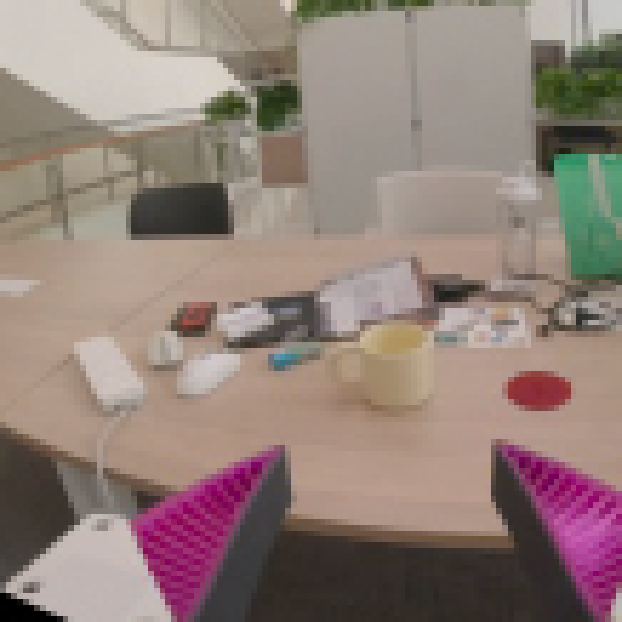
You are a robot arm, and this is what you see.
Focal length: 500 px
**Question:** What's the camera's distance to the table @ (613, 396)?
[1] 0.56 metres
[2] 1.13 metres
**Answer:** [1] 0.56 metres

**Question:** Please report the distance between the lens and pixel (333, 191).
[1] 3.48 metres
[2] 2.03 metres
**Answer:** [1] 3.48 metres

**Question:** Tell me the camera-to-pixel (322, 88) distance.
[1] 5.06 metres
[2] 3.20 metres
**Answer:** [2] 3.20 metres

